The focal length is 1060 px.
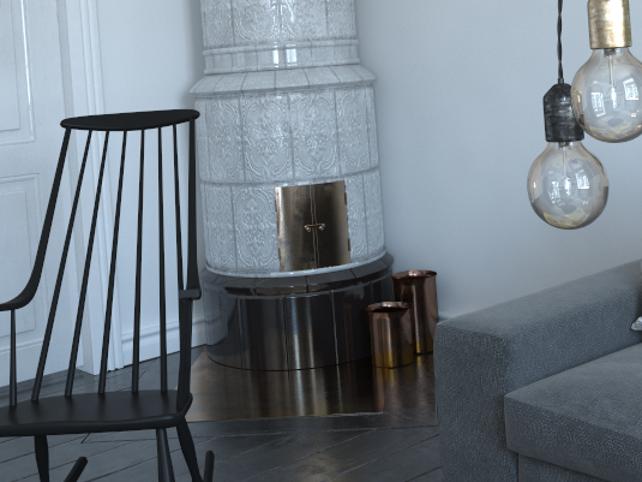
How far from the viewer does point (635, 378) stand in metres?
2.28

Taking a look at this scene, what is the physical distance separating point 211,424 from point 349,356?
72 centimetres

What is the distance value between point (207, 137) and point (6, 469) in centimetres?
139

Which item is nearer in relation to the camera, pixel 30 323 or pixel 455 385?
pixel 455 385

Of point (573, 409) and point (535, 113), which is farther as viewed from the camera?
point (535, 113)

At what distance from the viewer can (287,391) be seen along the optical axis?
371 centimetres

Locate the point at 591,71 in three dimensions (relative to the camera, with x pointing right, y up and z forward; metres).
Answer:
(0.23, 0.14, 0.88)

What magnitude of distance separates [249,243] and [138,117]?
1081 millimetres

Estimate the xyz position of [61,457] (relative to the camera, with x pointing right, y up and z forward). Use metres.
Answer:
(-0.76, -0.62, 3.27)

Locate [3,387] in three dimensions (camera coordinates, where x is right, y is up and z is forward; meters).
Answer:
(-1.17, -0.53, 4.05)

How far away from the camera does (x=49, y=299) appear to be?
405 centimetres

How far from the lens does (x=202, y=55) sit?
170 inches

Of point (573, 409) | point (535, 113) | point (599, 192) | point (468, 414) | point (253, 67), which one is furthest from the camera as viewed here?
point (253, 67)

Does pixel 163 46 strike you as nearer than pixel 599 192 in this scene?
No

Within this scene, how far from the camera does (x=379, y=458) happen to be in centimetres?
306

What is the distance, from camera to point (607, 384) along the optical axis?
2278 mm

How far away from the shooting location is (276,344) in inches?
155

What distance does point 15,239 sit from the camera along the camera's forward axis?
12.9ft

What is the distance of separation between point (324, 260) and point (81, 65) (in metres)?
1.17

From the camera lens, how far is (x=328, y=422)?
338 centimetres

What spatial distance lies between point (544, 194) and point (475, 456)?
1.62 meters

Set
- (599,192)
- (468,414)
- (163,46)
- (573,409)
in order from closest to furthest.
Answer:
(599,192) < (573,409) < (468,414) < (163,46)

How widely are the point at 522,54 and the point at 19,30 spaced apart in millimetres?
1842
